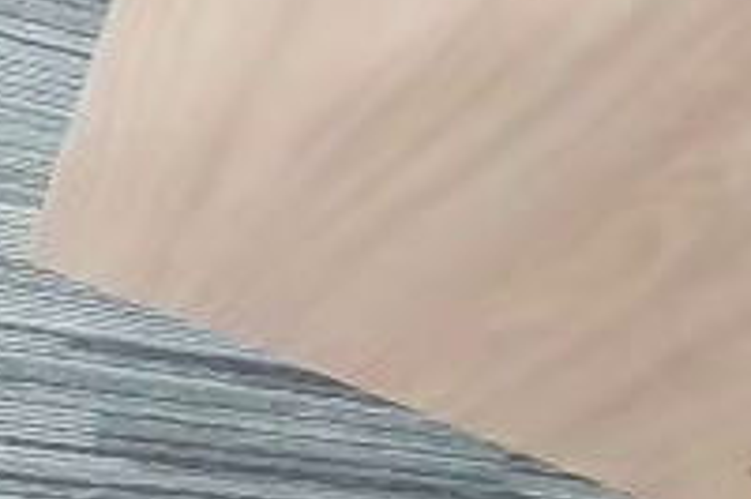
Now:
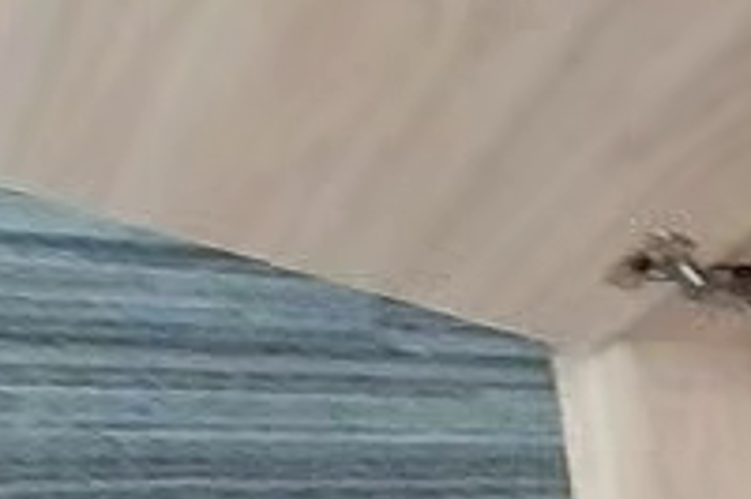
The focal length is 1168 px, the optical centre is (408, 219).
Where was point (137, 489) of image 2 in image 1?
out of view
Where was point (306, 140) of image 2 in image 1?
[506, 339]
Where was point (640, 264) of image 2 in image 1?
out of view
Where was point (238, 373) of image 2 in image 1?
out of view
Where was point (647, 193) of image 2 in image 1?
out of view
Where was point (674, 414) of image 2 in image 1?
out of view
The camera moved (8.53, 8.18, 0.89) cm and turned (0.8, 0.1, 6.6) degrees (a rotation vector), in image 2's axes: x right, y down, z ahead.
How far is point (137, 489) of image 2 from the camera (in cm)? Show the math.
Same point in image 1: out of view, so can't triangulate
Estimated depth ≈ 54.2 cm
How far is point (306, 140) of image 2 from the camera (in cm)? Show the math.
Same point in image 1: (506, 339)
Lens distortion: small
Without the rotation = (506, 339) rotated by (-0.8, -0.1, -6.6) degrees = (518, 343)
Shift in x = 518 − 306 = 212 px
Pixels from centre = 518 − 408 = 110 px
Depth = (focal length × move right − pixels from centre × move ahead) / shift = (1168 × 8.53 − 110 × 0.89) / 212 = (9963.04 − 97.9) / 212 = 9865.14 / 212 = 46.5 cm
